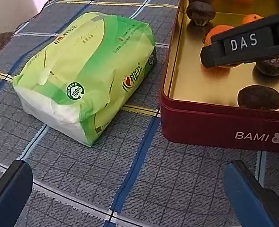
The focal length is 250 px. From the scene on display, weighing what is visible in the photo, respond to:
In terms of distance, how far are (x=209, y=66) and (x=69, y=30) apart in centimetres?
14.0

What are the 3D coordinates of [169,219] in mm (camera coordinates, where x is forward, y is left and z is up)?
(178, -23, -80)

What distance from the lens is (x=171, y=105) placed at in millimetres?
190

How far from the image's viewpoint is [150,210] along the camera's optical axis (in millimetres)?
183

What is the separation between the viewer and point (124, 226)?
0.177m

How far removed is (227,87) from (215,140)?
7.7cm

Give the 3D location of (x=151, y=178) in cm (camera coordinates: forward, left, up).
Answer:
(20.3, -1.0, -5.4)

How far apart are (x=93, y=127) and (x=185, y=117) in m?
0.079

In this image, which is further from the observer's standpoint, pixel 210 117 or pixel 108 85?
pixel 108 85

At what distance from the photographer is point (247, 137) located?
0.194 m

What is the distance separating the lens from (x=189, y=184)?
0.196 m

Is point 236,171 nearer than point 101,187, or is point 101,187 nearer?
point 236,171

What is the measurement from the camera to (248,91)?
21.4cm

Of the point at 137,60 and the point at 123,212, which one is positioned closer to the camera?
the point at 123,212

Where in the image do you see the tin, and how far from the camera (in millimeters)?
(245, 125), 183 millimeters

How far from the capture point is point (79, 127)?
0.211 m

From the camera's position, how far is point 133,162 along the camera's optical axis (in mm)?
214

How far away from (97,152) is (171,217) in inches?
3.49
